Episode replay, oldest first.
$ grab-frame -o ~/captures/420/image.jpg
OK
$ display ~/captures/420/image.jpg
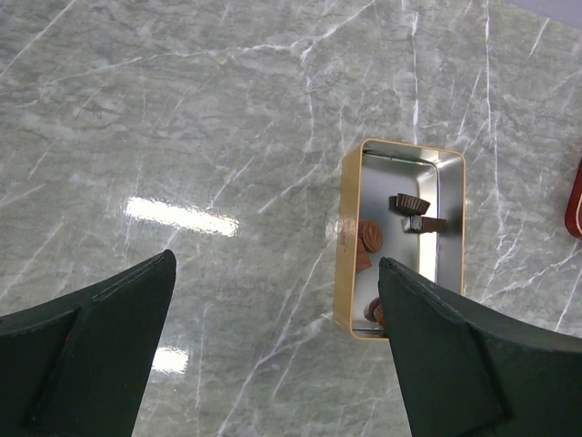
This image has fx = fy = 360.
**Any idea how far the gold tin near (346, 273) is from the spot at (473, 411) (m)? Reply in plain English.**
Straight-line distance, the gold tin near (346, 273) to the spot at (473, 411): 0.274m.

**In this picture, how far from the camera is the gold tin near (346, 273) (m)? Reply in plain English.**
The estimated depth of the gold tin near (346, 273) from the camera is 0.346m.

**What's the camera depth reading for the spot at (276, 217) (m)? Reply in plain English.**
The spot at (276, 217) lies at roughly 0.369m from the camera.

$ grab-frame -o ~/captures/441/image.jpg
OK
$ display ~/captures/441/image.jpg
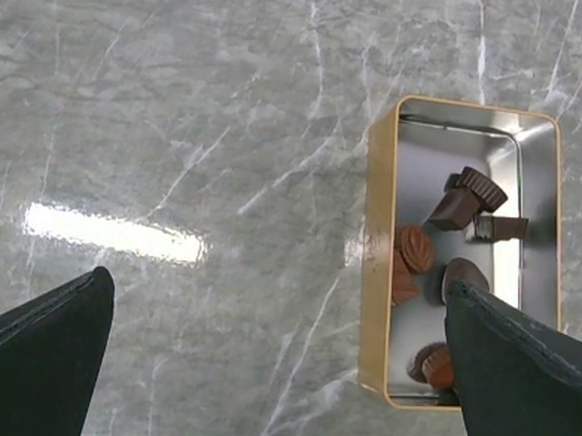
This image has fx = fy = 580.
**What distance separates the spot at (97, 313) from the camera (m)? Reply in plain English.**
The picture puts the spot at (97, 313) at a depth of 0.140m.

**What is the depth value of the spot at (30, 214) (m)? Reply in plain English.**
The distance between the lens and the spot at (30, 214) is 0.358m.

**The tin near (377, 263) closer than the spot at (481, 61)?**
Yes.

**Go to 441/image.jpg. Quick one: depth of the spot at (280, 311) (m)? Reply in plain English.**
The camera is separated from the spot at (280, 311) by 0.378m.

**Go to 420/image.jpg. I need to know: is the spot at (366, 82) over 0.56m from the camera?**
No.

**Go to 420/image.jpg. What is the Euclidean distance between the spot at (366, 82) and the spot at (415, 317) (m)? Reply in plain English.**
A straight line from the spot at (366, 82) to the spot at (415, 317) would be 0.354m long.

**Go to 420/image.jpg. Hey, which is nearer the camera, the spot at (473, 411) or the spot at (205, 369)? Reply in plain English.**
In the depth comparison of the spot at (473, 411) and the spot at (205, 369), the closer one is the spot at (473, 411).

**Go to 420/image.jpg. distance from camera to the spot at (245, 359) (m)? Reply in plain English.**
Judging by eye, the spot at (245, 359) is 0.350m from the camera.

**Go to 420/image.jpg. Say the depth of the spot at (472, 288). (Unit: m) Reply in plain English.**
Along the camera's viewing axis, the spot at (472, 288) is 0.404m out.

